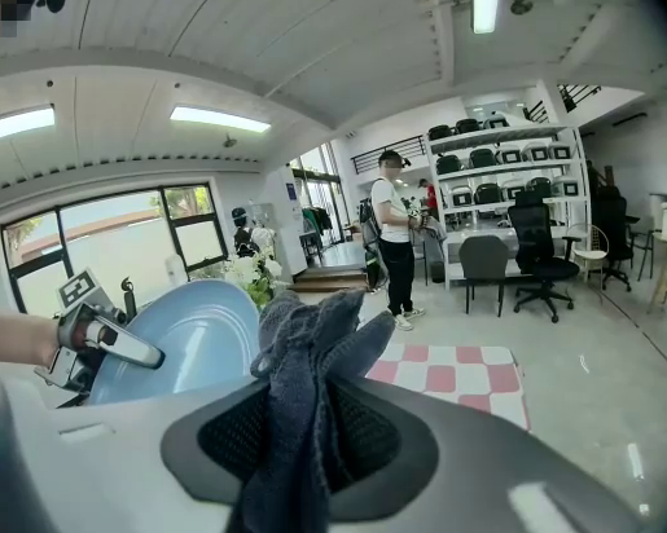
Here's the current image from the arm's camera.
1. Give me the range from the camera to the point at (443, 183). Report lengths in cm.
The camera is 228.7 cm from the point at (443, 183).
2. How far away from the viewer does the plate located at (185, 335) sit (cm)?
Looks like 17.3 cm.
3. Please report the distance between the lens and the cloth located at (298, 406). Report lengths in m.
That's 0.078 m.
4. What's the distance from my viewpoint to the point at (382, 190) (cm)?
Approximately 165.2 cm.
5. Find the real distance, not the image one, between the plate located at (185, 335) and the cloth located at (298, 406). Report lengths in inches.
Roughly 6.9 in.
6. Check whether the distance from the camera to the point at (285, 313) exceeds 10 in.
no
